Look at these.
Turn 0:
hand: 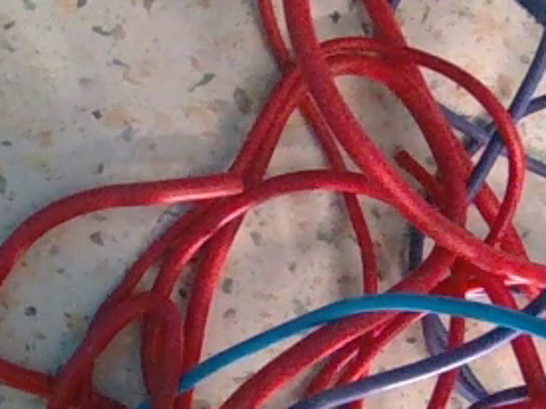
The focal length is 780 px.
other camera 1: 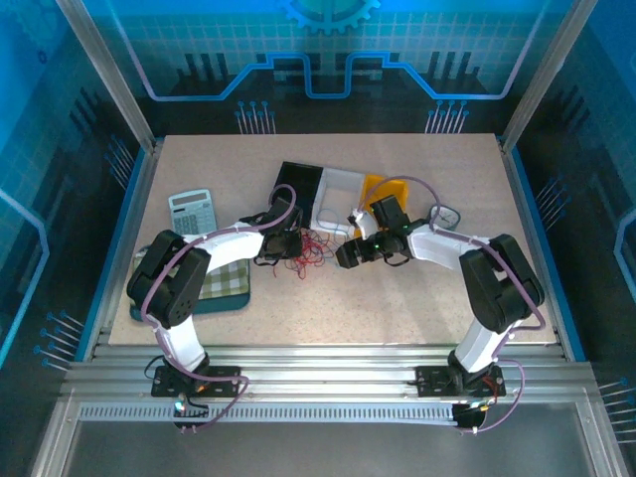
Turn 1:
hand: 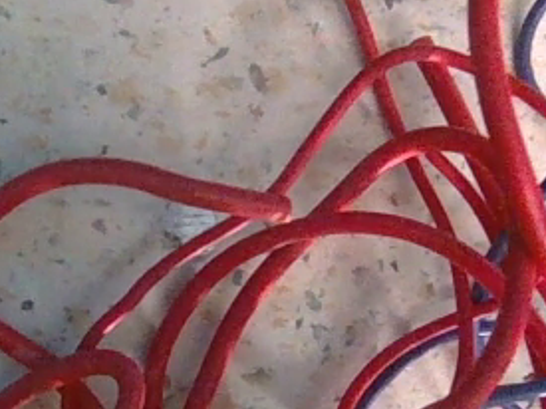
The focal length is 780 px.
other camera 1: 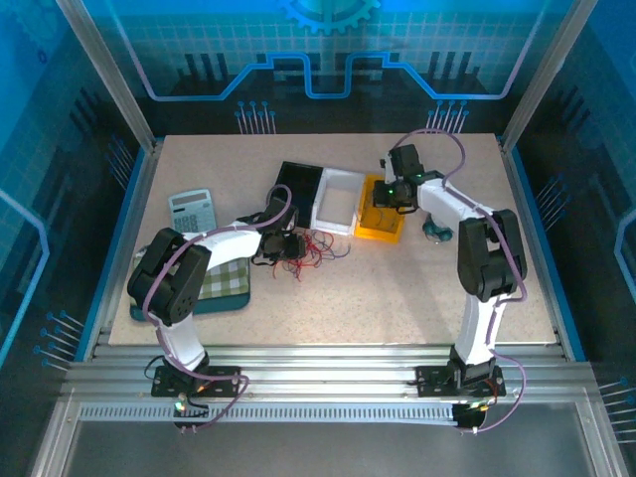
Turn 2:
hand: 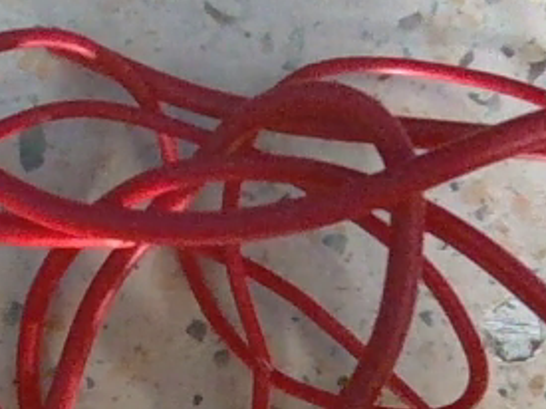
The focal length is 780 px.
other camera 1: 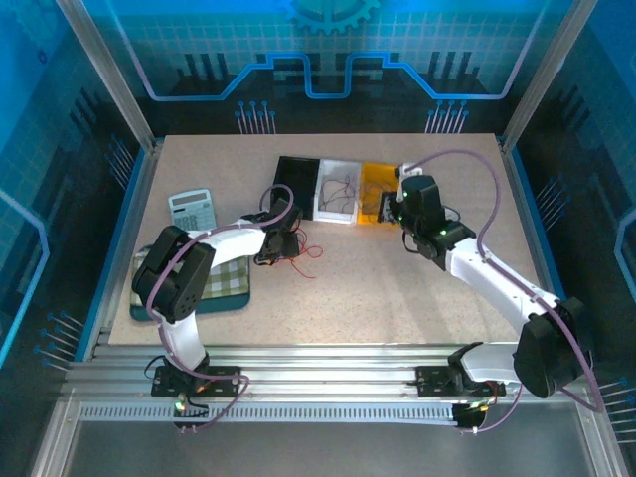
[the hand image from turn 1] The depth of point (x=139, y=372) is 9 centimetres.
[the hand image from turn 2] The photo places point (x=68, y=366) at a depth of 8 centimetres.
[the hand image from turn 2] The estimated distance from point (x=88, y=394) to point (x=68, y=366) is 1 centimetre.
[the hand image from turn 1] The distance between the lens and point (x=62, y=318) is 9 centimetres.
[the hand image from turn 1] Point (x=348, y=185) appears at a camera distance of 10 centimetres.
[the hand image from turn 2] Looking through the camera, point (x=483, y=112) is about 10 centimetres away.
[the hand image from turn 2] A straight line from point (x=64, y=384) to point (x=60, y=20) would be 4 centimetres long.
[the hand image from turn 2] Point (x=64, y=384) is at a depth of 8 centimetres.
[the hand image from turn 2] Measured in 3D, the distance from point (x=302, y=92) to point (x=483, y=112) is 3 centimetres.
